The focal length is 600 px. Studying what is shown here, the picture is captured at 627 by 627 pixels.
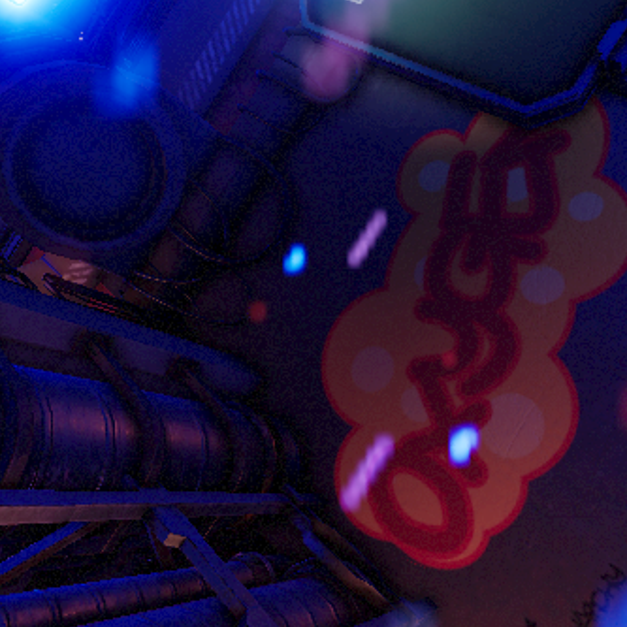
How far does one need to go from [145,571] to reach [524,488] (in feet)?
21.8

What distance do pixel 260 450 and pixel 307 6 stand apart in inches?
305

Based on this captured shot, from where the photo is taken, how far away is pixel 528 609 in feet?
23.4

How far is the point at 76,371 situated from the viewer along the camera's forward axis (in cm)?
758

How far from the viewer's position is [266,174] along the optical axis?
11365 mm

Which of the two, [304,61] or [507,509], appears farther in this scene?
[304,61]

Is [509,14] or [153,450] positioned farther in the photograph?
[509,14]

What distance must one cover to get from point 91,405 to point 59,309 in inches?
59.5

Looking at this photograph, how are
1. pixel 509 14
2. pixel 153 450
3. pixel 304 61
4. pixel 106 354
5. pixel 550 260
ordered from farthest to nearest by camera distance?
pixel 304 61, pixel 509 14, pixel 550 260, pixel 106 354, pixel 153 450

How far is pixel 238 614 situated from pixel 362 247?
6.07 m

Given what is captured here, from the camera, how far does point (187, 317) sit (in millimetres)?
11456

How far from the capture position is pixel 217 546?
9797mm

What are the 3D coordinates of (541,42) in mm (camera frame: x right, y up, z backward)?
(3255, 3822, -8444)

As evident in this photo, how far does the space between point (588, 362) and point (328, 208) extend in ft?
16.5

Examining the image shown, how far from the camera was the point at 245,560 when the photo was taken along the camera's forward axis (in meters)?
8.16

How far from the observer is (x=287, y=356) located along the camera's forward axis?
33.0 feet

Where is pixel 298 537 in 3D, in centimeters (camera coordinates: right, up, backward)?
(-20, -342, -906)

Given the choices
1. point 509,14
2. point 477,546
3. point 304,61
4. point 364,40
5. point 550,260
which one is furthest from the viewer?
point 304,61

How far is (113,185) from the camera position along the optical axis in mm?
8972

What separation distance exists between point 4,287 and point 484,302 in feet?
19.8

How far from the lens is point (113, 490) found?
6.29 metres

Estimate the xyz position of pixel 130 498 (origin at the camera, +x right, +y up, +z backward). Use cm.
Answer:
(-174, -180, -594)
